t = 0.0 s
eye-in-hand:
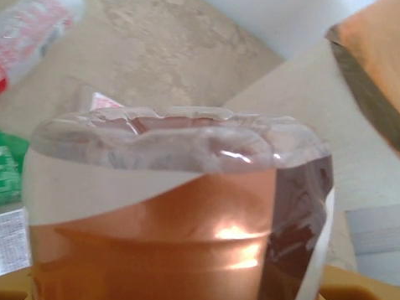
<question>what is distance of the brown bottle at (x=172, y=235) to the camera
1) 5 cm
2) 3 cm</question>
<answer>1</answer>
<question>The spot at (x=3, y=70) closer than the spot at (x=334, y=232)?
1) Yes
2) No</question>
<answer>1</answer>
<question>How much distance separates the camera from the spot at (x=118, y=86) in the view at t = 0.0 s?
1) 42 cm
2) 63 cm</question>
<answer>1</answer>
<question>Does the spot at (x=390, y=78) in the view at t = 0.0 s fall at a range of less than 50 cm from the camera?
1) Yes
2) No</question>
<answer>1</answer>
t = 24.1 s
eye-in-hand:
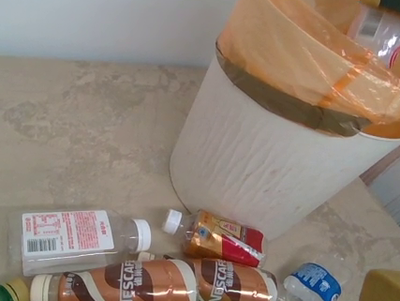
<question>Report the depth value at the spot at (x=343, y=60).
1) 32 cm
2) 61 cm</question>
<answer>1</answer>
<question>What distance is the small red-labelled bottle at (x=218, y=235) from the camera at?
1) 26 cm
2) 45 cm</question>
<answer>2</answer>
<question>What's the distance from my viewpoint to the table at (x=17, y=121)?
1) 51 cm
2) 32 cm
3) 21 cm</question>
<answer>1</answer>
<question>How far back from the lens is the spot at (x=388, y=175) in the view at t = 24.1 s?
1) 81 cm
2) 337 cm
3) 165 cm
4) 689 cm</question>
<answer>1</answer>
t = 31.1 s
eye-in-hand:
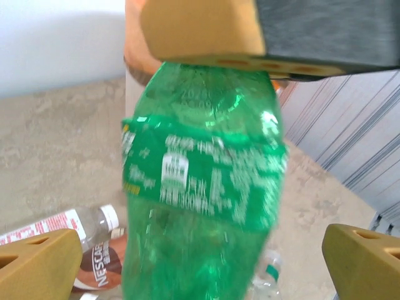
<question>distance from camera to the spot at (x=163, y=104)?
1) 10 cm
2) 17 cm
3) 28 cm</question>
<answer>1</answer>
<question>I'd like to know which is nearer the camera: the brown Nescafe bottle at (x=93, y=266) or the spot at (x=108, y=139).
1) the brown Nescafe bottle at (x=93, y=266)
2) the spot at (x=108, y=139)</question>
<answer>1</answer>
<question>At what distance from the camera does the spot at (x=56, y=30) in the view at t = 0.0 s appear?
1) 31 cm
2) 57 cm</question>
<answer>1</answer>
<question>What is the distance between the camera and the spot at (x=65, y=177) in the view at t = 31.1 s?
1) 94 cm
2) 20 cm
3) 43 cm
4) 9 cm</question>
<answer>3</answer>
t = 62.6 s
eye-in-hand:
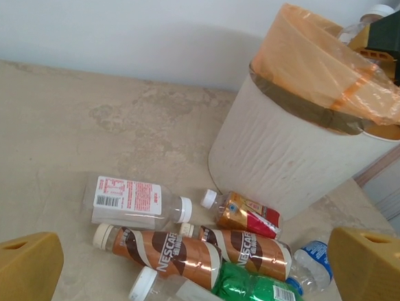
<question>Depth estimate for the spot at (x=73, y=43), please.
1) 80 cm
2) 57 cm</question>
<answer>2</answer>
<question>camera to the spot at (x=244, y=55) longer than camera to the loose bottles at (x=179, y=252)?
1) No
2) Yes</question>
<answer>2</answer>
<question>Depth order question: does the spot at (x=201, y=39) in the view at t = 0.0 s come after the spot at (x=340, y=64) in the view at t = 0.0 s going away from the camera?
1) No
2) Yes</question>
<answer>2</answer>
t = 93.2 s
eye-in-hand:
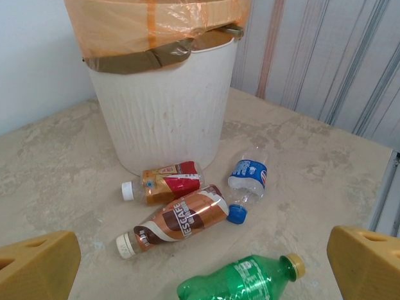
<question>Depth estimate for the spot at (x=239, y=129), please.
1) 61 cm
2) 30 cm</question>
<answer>1</answer>
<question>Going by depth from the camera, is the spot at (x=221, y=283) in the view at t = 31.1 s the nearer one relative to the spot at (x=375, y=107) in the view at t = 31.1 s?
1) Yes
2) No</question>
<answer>1</answer>
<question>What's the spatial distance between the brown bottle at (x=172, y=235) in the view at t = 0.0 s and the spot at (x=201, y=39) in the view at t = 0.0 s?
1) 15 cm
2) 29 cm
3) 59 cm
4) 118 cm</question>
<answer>3</answer>
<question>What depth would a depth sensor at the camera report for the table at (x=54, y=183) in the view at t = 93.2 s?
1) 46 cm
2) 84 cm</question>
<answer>1</answer>
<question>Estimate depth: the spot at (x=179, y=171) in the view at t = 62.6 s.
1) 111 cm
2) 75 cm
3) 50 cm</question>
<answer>3</answer>
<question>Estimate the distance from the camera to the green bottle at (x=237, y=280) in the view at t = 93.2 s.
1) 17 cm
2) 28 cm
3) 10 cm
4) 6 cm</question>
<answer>2</answer>
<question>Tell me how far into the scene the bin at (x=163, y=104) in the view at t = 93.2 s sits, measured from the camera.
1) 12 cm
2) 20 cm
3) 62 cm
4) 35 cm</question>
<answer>4</answer>
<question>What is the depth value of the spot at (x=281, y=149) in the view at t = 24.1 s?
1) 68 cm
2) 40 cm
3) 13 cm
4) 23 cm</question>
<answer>2</answer>
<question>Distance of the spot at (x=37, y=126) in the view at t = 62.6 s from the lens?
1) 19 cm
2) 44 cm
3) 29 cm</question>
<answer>2</answer>
